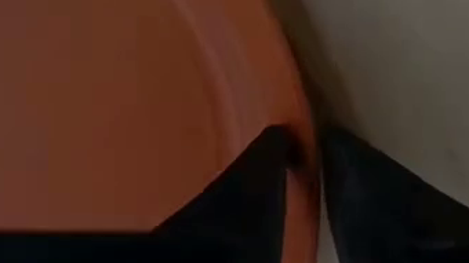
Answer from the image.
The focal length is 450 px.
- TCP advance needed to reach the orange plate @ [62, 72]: 19 millimetres
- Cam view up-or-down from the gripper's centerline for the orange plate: Up
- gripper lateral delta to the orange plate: Left: 68 millimetres
